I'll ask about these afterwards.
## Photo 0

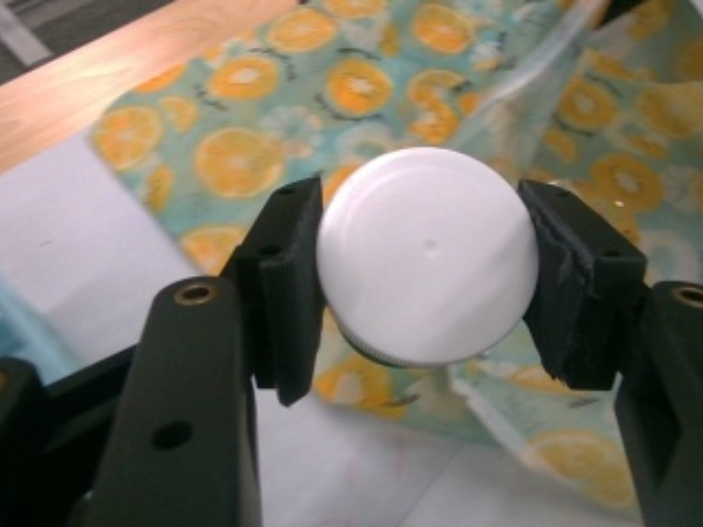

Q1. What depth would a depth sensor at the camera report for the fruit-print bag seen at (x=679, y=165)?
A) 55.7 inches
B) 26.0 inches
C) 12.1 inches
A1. C) 12.1 inches

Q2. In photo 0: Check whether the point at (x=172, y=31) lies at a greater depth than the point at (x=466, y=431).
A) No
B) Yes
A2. B) Yes

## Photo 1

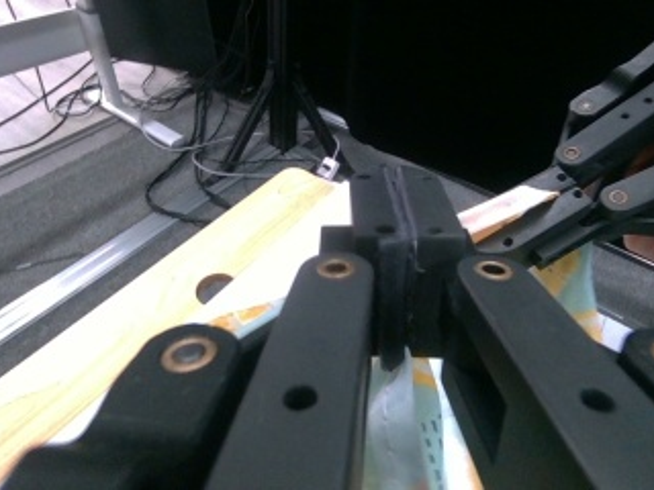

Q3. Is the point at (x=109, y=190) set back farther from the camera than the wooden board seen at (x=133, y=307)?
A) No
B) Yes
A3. B) Yes

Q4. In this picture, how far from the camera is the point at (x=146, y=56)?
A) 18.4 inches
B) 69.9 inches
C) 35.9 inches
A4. B) 69.9 inches

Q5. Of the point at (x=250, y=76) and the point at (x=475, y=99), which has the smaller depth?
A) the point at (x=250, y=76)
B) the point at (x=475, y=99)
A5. B) the point at (x=475, y=99)

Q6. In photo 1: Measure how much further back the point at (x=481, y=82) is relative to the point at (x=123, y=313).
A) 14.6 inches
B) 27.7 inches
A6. B) 27.7 inches

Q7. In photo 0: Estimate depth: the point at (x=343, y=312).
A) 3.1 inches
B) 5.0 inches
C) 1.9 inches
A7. A) 3.1 inches

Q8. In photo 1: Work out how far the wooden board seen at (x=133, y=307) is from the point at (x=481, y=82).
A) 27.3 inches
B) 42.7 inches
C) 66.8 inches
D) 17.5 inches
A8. B) 42.7 inches

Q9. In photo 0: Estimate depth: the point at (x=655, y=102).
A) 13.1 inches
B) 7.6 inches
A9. A) 13.1 inches

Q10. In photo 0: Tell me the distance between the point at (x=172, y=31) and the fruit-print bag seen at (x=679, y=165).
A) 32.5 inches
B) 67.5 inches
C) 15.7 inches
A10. C) 15.7 inches

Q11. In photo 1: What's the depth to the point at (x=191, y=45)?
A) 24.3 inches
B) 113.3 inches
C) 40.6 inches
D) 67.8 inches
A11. D) 67.8 inches

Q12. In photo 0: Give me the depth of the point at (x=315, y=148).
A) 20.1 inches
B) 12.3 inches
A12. B) 12.3 inches

